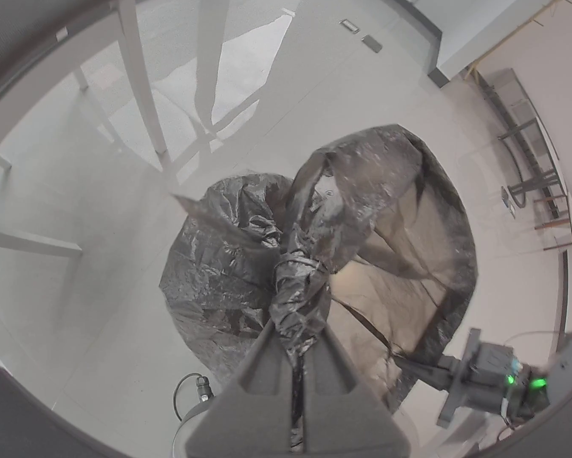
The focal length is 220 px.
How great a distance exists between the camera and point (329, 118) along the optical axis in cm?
70.9

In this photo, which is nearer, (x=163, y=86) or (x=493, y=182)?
(x=163, y=86)

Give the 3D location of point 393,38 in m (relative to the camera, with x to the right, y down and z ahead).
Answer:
(0.751, -1.283, 1.059)

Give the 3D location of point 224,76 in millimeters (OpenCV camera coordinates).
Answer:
(-208, -489, 597)

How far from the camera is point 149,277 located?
1.515 ft

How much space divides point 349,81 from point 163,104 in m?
0.741

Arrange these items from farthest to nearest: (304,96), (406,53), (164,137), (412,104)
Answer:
(406,53)
(412,104)
(304,96)
(164,137)

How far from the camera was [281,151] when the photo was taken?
62.4 centimetres

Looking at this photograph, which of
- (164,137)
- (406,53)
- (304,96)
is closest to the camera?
(164,137)

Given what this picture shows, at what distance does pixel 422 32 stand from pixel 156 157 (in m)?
2.444

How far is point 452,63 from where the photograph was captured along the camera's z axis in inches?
36.73

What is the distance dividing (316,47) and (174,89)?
658mm

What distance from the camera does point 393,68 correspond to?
0.946 metres

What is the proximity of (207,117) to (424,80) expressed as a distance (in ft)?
4.509

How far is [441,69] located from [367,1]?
85.7 cm

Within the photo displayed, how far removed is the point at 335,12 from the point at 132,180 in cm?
140.6

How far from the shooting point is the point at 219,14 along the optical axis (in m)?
0.630

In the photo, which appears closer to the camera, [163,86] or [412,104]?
[163,86]

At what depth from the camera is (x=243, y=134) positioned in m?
0.591

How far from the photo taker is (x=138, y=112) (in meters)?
0.493

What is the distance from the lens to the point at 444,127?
3.289ft

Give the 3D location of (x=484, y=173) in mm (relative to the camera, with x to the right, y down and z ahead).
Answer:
(1306, -313, 1095)

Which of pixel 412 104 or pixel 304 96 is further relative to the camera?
pixel 412 104
